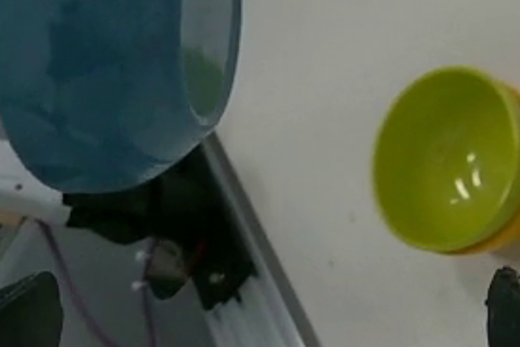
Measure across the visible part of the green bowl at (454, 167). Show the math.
Physical span: about 10.9 cm
Edge pixels: (412, 245), (494, 80)
Span in the image = sqrt((494 - 412)^2 + (245 - 80)^2) = 184 px
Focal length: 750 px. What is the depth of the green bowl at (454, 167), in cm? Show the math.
Distance = focal length * physical span / span in the image = 750 * 10.9 / 184 = 44.4 cm
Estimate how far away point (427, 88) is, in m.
0.466
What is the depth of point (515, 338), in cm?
13.0
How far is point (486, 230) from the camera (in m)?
0.416
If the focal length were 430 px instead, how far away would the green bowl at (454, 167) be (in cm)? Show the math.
Distance = focal length * physical span / span in the image = 430 * 10.9 / 184 = 25.5 cm
